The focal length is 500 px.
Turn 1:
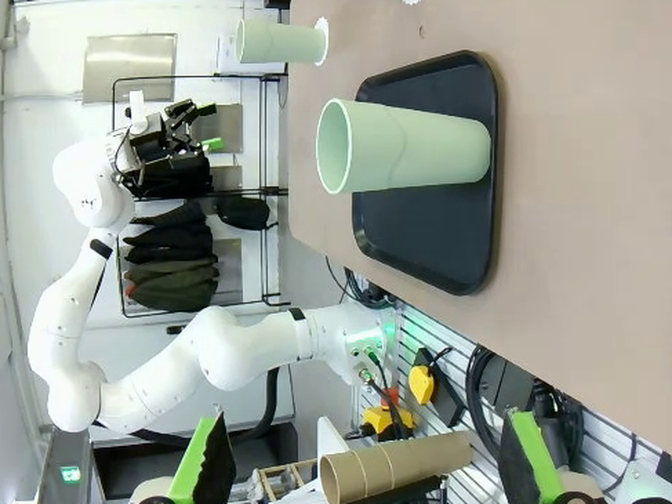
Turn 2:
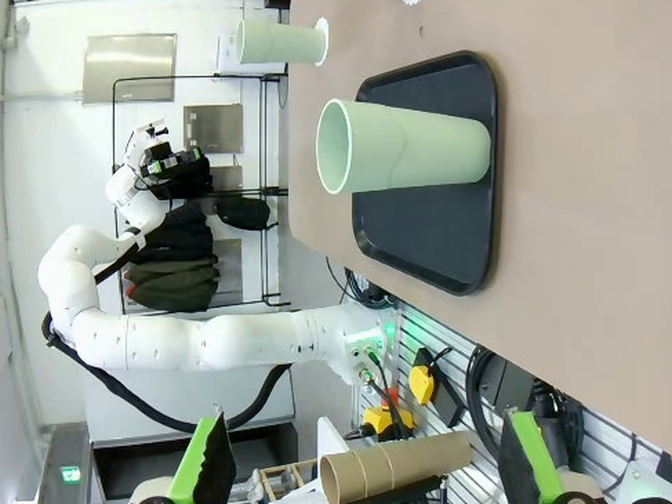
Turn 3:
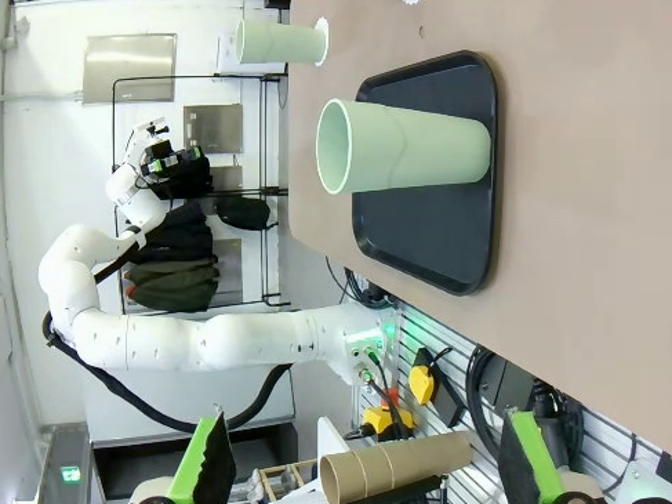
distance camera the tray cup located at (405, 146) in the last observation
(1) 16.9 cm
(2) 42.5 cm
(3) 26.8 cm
2
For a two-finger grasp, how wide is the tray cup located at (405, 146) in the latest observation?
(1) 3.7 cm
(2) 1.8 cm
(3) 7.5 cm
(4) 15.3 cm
3
